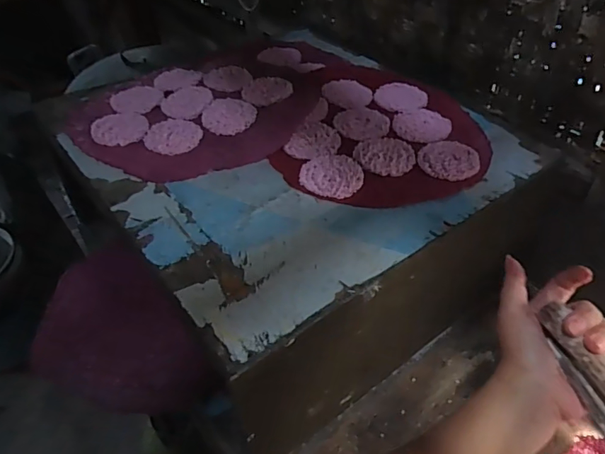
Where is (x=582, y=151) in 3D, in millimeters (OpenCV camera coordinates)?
(484, -130, 817)

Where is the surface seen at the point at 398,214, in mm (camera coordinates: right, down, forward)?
(114, -15, 573)

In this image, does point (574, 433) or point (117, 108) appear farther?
point (117, 108)

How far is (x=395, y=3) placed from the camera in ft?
3.299

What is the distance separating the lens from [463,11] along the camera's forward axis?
88.5cm

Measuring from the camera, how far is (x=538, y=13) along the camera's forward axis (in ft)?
2.530

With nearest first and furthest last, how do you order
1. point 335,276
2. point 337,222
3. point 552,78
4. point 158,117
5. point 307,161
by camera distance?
point 335,276 → point 337,222 → point 307,161 → point 158,117 → point 552,78

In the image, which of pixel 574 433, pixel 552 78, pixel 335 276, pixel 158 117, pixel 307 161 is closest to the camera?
pixel 574 433

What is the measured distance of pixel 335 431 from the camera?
0.624 metres

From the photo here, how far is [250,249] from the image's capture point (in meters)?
0.536

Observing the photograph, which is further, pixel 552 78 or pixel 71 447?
pixel 71 447

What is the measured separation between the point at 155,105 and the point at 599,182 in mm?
662

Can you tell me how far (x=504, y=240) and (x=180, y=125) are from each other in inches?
18.83

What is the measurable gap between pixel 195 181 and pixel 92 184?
0.410 feet

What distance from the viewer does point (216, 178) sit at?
0.632m

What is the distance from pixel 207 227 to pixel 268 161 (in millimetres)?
144

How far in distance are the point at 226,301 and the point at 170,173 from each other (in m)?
0.230

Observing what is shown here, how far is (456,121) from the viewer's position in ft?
2.333

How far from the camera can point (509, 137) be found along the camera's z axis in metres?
0.670

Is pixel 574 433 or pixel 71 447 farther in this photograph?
pixel 71 447

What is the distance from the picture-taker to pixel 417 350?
27.68 inches

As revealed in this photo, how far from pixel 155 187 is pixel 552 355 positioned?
18.80 inches

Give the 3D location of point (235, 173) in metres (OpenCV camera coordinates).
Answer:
(-0.087, -0.069, 0.639)
